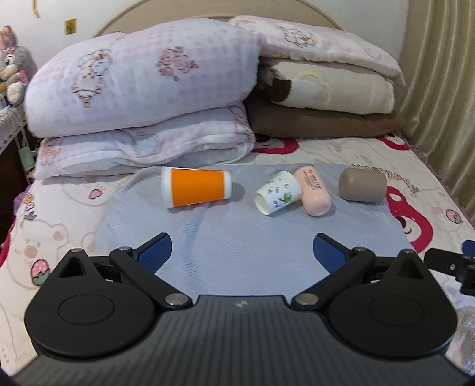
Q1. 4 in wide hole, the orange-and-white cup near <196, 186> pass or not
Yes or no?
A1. Yes.

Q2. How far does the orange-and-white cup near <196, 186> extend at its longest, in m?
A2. Approx. 0.141 m.

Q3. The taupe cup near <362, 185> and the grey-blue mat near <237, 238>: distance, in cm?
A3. Approx. 30.3 cm.

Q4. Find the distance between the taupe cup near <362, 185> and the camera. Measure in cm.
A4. Approx. 45.1 cm.

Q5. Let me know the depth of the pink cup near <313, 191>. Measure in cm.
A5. Approx. 43.3 cm.

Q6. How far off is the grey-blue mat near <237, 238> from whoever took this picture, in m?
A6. Approx. 0.411 m.

